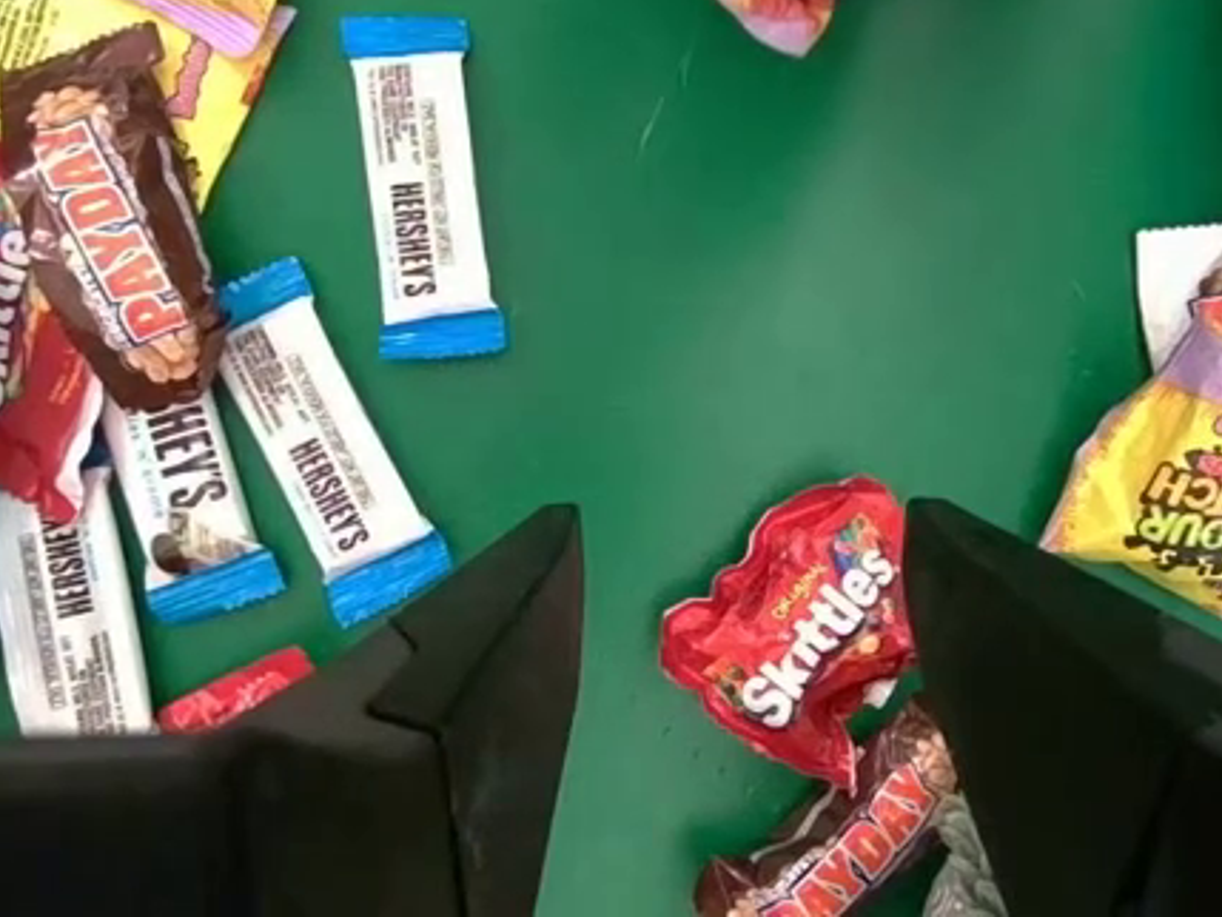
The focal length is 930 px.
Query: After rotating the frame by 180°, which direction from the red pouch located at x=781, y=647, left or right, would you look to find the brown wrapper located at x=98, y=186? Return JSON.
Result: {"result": "right"}
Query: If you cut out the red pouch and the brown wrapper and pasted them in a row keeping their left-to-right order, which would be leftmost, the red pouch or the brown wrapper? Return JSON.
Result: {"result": "the brown wrapper"}
